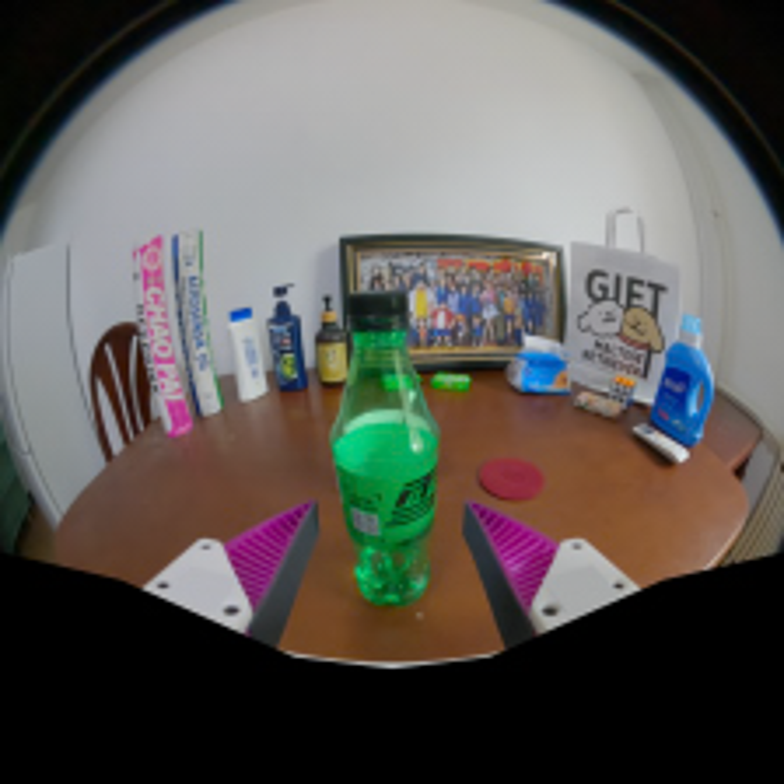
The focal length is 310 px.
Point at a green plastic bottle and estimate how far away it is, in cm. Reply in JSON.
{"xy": [386, 435], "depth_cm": 15.4}
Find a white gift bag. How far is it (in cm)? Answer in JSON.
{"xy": [621, 306], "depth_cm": 53.3}
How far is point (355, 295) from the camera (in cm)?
14.0
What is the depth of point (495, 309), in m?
0.75
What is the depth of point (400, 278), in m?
0.73
